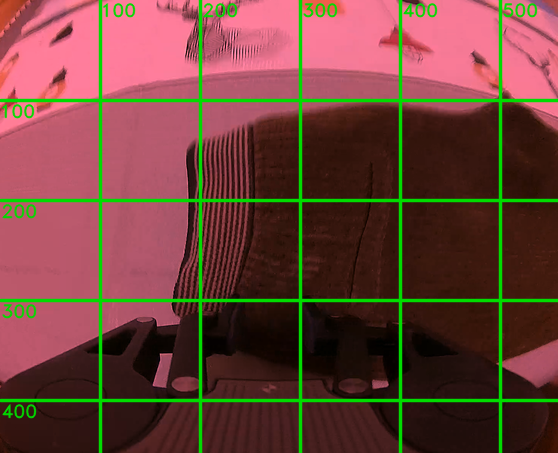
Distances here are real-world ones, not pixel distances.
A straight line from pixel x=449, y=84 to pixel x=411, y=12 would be 169 mm long.
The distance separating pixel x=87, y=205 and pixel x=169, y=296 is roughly 125 mm.
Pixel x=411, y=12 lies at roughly 317 mm from the camera.
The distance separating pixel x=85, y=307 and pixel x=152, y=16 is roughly 405 mm.
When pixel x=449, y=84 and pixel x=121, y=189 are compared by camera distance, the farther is pixel x=449, y=84.
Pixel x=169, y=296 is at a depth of 204 mm.
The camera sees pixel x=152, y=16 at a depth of 310 mm.
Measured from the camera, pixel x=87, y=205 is 226 mm away.
